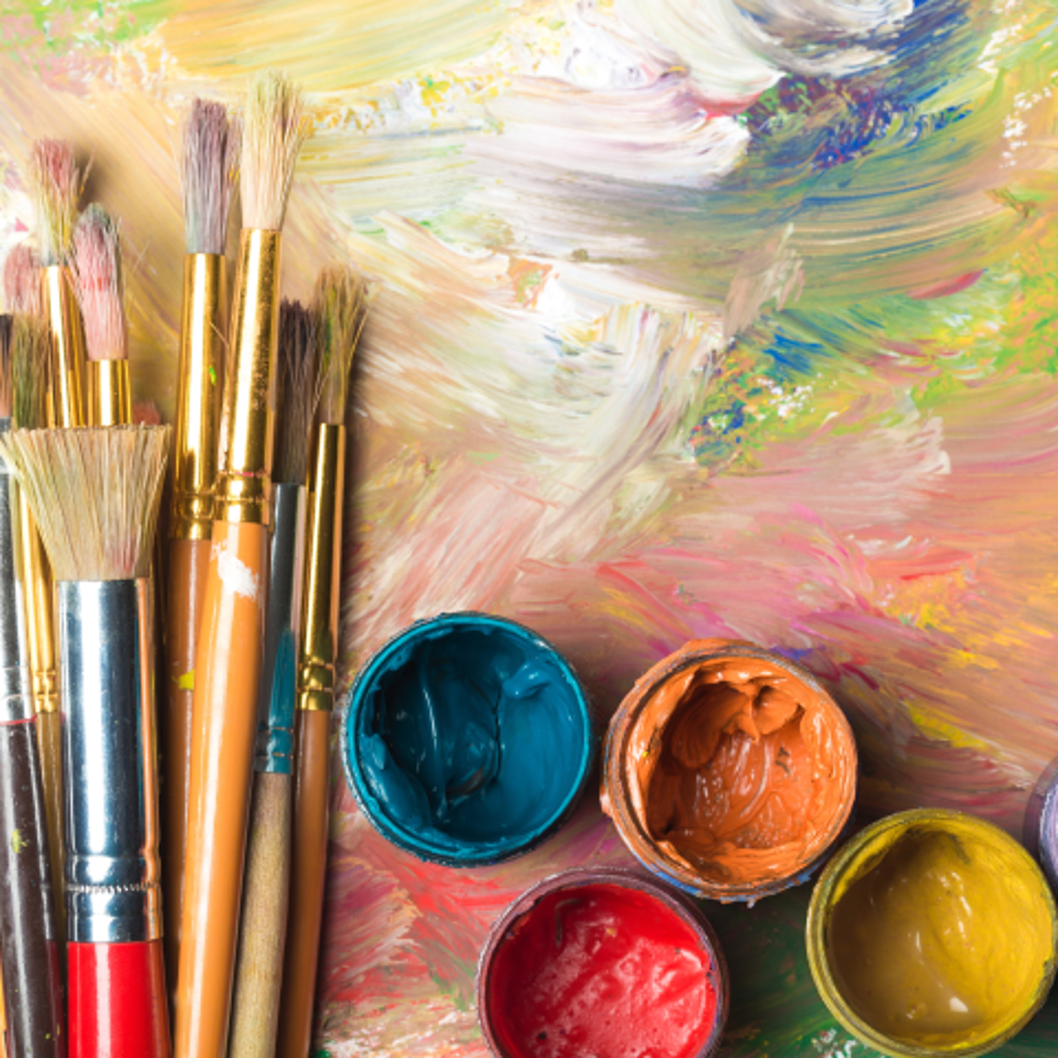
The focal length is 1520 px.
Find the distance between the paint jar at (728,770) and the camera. 23.5 cm
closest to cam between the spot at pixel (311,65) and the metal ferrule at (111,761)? The metal ferrule at (111,761)
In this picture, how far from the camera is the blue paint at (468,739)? 23.5 cm
